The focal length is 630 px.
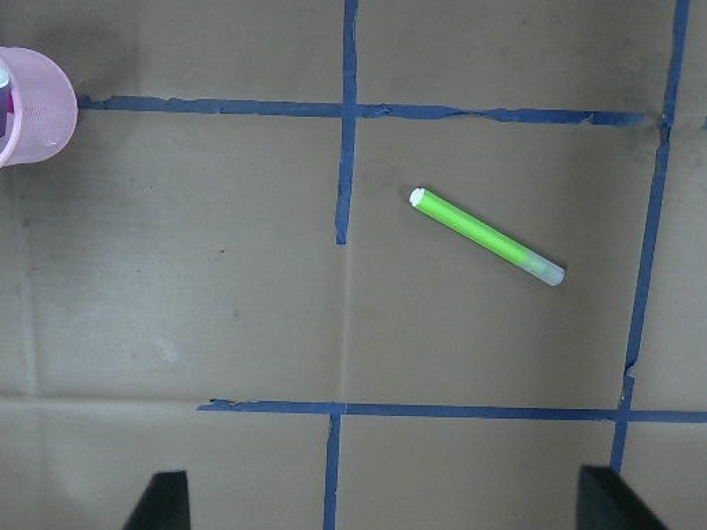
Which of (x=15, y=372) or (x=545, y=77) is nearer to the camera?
(x=545, y=77)

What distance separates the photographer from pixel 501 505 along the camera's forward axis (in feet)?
1.810

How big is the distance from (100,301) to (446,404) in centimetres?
29.0

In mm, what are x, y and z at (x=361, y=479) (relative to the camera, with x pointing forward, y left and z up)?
(541, -7, -181)

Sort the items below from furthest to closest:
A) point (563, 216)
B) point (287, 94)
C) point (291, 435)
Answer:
point (291, 435) > point (563, 216) > point (287, 94)

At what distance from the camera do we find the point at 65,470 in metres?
0.530

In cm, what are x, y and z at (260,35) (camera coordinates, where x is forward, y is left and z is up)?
(45.1, 6.7, 16.6)

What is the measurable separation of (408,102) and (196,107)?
0.511 ft

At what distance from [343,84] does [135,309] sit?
0.238 meters

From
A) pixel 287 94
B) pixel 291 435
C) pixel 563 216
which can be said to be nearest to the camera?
pixel 287 94

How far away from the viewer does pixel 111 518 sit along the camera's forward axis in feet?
1.781

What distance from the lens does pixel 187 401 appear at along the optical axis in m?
0.518

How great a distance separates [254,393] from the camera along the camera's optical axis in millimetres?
519

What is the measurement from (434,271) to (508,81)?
152 millimetres

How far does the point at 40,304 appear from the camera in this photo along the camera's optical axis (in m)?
0.494

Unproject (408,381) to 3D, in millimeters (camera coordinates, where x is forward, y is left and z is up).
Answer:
(521, -45, -94)

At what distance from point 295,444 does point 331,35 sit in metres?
0.326

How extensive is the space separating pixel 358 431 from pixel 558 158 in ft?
0.884

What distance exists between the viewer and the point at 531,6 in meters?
0.453

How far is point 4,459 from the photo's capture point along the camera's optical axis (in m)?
0.526

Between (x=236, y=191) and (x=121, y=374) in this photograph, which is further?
(x=121, y=374)

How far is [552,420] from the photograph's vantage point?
21.01 inches

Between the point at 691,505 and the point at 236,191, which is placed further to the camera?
the point at 691,505
